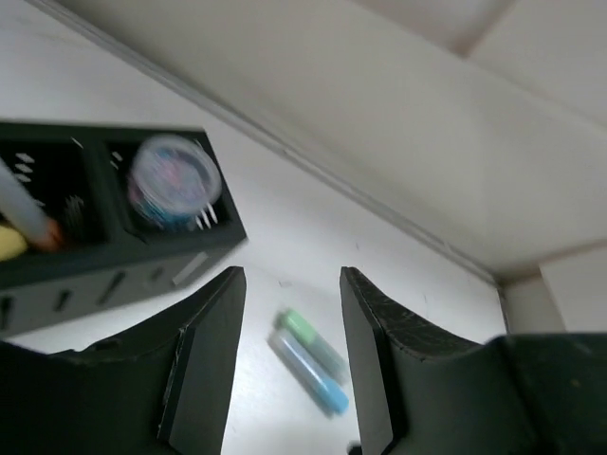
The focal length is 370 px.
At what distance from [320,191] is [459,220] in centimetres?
30.8

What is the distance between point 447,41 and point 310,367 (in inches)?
16.35

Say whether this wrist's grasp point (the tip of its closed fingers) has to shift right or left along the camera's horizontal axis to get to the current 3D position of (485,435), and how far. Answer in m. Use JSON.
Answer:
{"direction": "right", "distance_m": 0.024}

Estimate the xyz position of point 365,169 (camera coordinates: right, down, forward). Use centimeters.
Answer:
(10.2, -10.9, 63.7)

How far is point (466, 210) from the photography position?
69.5 centimetres

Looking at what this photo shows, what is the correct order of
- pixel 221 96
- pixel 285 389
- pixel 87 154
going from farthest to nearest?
pixel 221 96
pixel 285 389
pixel 87 154

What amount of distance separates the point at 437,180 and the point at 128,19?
519 mm

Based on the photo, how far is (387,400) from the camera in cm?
6.7

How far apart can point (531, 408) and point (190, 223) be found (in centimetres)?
26.9

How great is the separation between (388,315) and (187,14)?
19.65 inches

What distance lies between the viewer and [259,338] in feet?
1.348

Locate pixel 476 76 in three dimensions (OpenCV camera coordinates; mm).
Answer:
(216, -198, 466)

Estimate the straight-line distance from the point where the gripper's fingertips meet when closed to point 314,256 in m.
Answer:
0.371

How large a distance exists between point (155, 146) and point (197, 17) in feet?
0.936

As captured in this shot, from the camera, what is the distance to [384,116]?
536 mm

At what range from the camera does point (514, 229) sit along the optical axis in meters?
0.722

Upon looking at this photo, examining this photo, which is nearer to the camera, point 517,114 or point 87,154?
point 87,154

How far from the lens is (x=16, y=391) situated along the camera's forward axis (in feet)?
0.123

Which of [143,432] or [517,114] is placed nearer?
[143,432]

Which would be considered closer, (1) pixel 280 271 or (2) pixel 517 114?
(1) pixel 280 271

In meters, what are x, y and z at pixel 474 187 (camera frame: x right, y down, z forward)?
(0.290, -0.079, 0.635)

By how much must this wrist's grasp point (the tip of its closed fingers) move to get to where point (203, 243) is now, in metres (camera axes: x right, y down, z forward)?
(-0.069, -0.009, 0.122)

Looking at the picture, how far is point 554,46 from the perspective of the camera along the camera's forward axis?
425mm

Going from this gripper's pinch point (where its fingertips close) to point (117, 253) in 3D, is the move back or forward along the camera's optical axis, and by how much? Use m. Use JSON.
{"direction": "forward", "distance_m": 0.081}

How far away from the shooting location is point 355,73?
1.596 ft

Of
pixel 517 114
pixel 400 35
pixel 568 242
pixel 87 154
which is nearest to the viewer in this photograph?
pixel 87 154

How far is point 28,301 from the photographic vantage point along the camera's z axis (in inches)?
8.66
